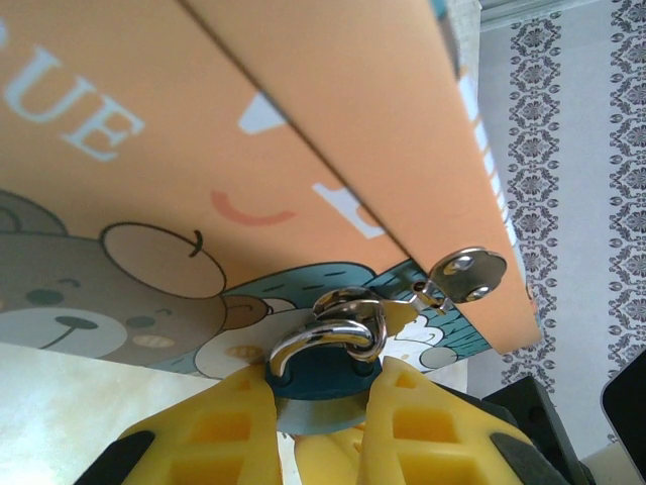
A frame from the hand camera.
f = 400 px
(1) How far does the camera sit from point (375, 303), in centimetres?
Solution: 7.2
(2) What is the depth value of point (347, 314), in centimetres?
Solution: 7.4
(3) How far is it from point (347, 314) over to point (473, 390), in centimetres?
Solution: 63.6
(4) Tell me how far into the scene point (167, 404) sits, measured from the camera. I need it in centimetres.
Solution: 15.4
